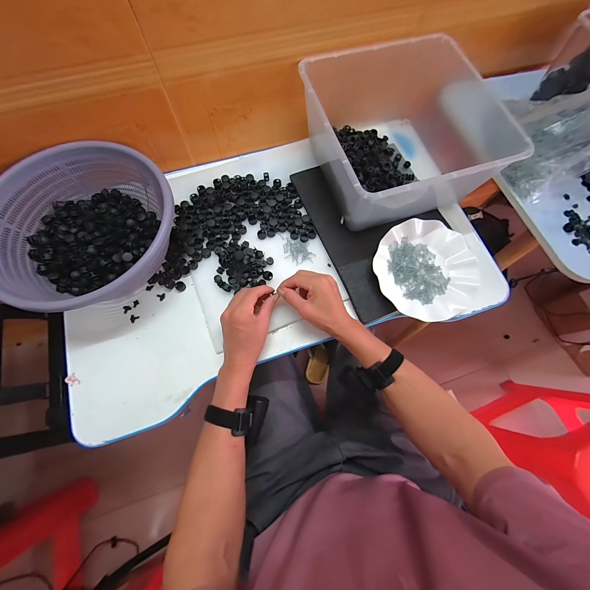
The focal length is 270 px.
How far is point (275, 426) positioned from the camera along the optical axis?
1.702 feet

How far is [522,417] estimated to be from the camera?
1.136 metres

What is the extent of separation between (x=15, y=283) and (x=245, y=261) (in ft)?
1.150

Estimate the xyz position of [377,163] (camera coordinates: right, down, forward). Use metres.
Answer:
(0.171, -0.272, 0.554)

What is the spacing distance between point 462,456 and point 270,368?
350 mm

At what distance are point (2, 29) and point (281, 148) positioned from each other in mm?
428

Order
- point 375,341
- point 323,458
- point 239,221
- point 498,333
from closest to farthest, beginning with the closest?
point 375,341 → point 323,458 → point 239,221 → point 498,333

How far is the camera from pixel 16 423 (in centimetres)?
106.9

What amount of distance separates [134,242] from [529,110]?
0.785m

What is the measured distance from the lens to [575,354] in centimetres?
108.2

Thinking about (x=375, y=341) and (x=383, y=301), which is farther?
(x=383, y=301)

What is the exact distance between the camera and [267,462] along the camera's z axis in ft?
1.617

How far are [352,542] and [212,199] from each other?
563 millimetres

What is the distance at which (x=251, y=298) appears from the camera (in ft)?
1.347

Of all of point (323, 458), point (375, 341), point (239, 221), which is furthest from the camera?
point (239, 221)

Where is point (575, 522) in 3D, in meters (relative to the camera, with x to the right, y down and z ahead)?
(0.242, 0.196, 0.231)

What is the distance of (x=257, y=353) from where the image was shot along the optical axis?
420 millimetres

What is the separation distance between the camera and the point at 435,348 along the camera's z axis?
1.361m

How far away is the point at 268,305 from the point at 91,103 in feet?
1.412

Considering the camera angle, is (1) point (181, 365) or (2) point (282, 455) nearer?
(1) point (181, 365)

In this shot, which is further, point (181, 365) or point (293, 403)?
point (293, 403)

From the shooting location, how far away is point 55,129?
45.2 centimetres

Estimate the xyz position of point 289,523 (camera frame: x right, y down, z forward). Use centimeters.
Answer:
(-0.7, 29.8, 35.0)
